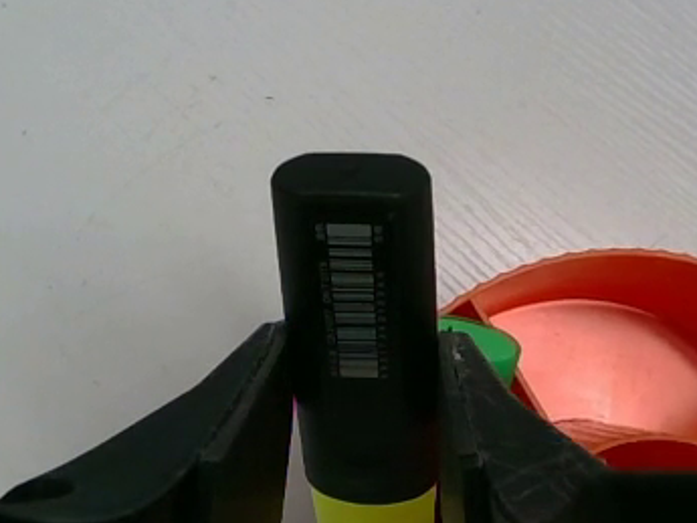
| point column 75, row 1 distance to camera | 32.9cm. |
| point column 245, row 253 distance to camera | 30.1cm. |
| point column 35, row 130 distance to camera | 32.0cm. |
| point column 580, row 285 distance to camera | 22.8cm. |
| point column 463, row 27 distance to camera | 30.9cm. |
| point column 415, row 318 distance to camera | 13.0cm. |
